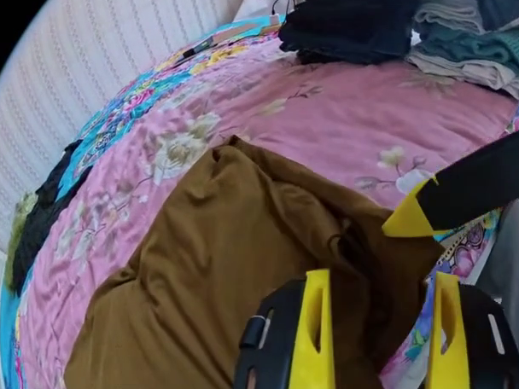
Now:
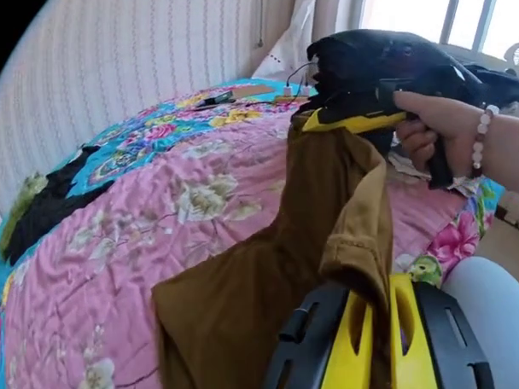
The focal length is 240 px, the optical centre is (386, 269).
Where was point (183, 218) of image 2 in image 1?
[159, 178]
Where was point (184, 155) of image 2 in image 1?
[161, 110]
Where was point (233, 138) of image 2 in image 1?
[214, 76]
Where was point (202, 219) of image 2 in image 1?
[180, 172]
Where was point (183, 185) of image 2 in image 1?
[158, 141]
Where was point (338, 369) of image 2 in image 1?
moved
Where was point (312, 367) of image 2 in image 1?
on the gripper
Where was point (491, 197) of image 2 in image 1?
out of view
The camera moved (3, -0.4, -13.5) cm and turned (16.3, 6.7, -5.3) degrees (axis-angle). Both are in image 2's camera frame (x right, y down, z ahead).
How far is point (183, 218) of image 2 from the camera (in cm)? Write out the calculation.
Match in image 1: (159, 178)
Lens distortion: too large to triangulate
Estimated depth ~ 42.4 cm
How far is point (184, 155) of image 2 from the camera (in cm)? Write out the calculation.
Match in image 1: (161, 110)
Lens distortion: too large to triangulate
Estimated depth ~ 55.6 cm
